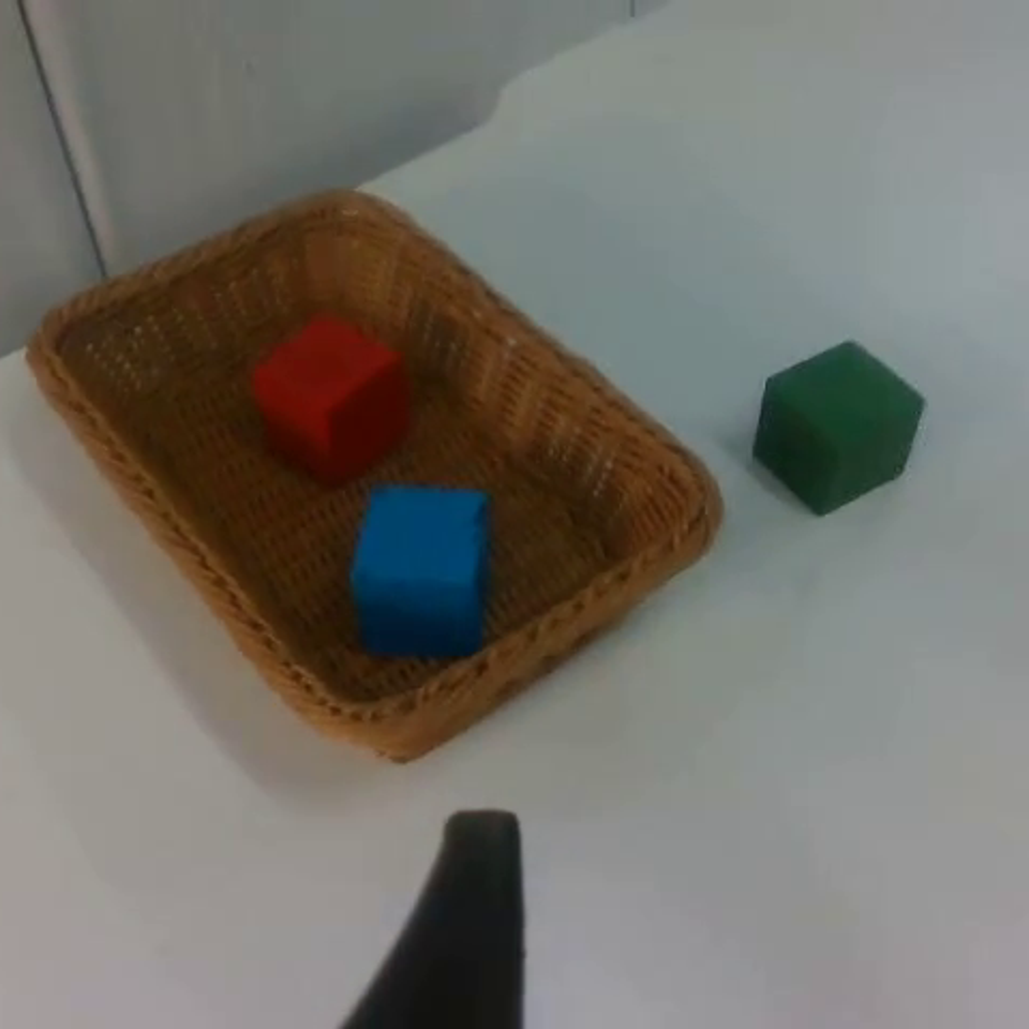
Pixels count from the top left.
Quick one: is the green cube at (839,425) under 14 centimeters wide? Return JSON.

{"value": true}

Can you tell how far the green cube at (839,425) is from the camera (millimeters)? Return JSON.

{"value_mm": 573}

